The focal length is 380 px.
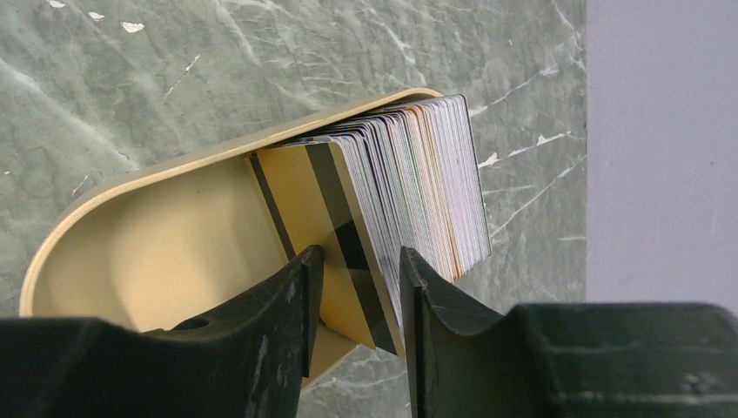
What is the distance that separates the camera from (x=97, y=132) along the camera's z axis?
0.136 m

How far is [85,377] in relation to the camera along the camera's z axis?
1.34 inches

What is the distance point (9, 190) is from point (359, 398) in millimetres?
201

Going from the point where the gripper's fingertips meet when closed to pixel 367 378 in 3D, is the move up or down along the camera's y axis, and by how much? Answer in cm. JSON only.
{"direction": "down", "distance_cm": 8.9}

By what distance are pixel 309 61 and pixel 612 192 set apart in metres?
0.352

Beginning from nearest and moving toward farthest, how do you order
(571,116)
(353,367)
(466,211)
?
(466,211) < (353,367) < (571,116)

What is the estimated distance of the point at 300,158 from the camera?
0.140 m

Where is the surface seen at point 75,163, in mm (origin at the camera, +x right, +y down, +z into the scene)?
(-107, -16, 133)

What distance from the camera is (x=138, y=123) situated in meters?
0.144

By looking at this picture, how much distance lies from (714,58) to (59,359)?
427mm

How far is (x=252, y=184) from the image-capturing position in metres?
0.169

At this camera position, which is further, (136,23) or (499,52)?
(499,52)

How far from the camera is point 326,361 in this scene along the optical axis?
0.525 feet

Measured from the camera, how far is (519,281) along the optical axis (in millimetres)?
340

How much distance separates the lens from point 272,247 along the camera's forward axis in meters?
0.178

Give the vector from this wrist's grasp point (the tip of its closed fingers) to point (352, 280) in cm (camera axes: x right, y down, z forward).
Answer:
(-0.4, 1.1, 0.4)

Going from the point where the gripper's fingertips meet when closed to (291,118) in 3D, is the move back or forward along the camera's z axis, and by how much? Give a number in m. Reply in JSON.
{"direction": "forward", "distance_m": 0.034}

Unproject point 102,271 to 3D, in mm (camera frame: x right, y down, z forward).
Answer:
(-100, 23, 137)

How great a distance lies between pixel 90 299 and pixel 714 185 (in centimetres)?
44.5

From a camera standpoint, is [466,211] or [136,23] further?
[466,211]

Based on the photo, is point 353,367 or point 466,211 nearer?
point 466,211

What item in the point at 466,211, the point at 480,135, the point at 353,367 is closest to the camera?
the point at 466,211

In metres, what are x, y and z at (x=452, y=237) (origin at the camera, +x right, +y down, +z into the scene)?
(0.035, 0.014, 0.174)

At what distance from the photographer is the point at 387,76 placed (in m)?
0.216

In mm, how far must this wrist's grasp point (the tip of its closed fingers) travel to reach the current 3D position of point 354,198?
27

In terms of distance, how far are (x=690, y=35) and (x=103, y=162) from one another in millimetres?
419

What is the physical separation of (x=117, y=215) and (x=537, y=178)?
0.312 metres
